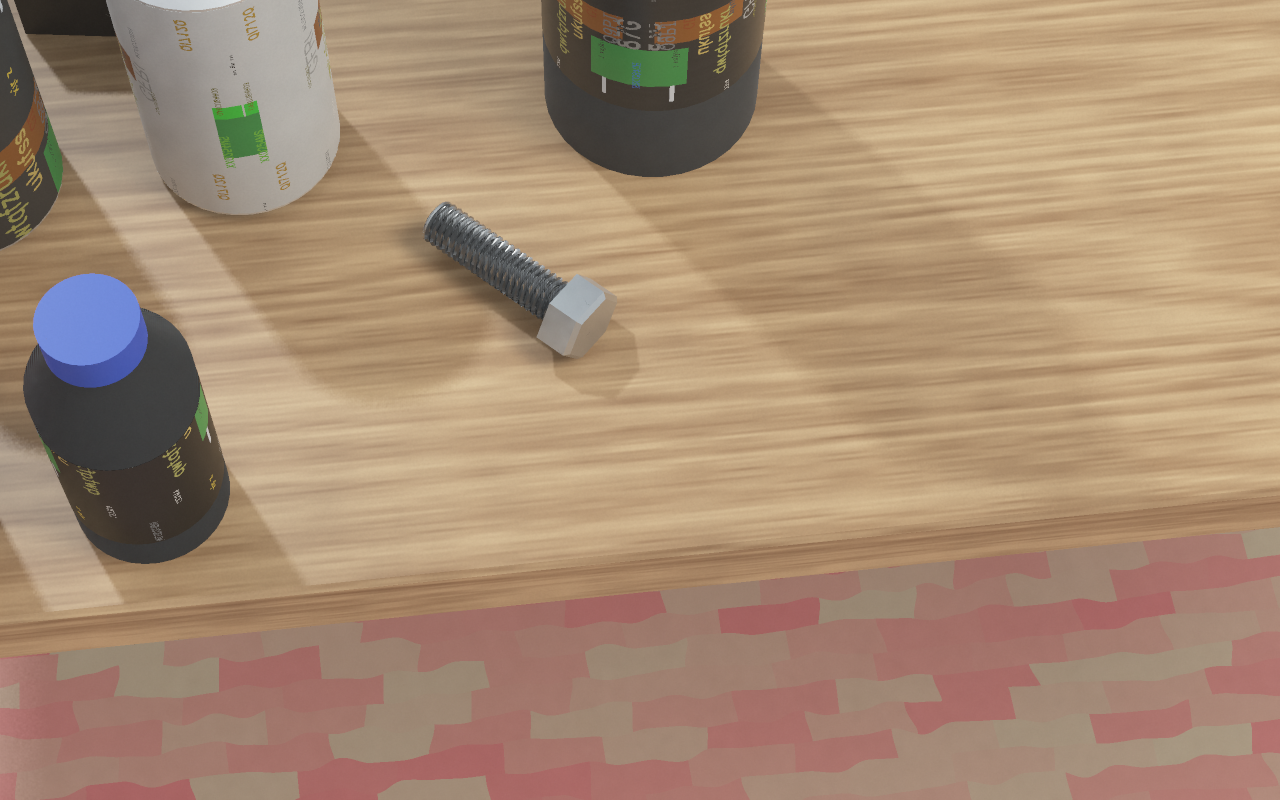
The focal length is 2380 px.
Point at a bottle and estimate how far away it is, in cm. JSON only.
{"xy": [124, 422], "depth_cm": 68.7}
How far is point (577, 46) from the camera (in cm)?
78.2
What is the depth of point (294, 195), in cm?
81.8
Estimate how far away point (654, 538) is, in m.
0.767
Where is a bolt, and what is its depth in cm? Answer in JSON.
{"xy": [525, 281], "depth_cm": 79.0}
